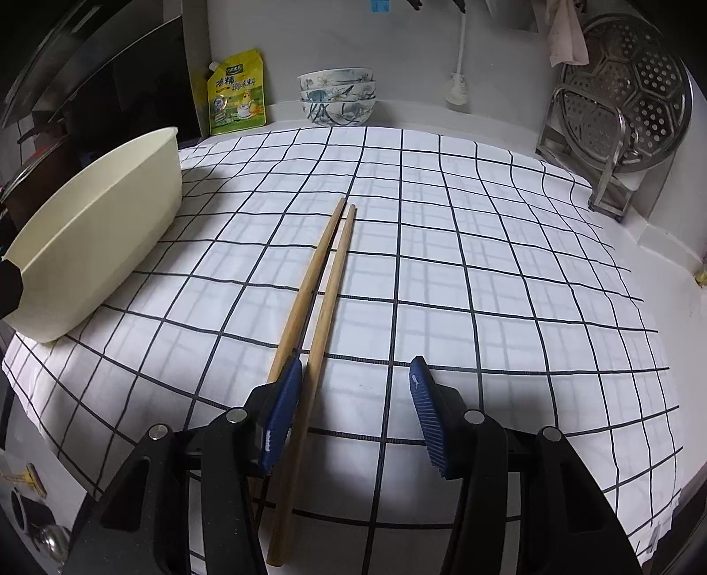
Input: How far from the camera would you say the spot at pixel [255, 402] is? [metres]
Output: 0.08 metres
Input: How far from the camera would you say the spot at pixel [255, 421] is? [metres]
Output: 0.07 metres
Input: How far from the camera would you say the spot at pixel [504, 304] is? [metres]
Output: 0.16 metres
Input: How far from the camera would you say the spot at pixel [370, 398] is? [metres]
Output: 0.12 metres
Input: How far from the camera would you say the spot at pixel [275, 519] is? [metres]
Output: 0.08 metres
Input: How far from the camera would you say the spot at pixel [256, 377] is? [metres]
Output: 0.12 metres
